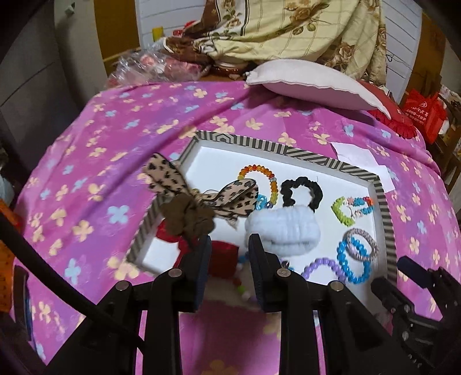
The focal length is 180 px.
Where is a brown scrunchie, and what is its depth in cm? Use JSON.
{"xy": [189, 219], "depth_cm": 19.0}
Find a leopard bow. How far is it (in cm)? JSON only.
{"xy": [236, 199], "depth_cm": 21.0}
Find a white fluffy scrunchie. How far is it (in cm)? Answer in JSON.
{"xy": [287, 231], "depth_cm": 17.8}
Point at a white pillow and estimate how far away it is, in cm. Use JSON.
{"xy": [303, 80], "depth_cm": 31.4}
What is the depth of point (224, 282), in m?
0.18
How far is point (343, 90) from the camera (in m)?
0.31
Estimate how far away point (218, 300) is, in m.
0.17
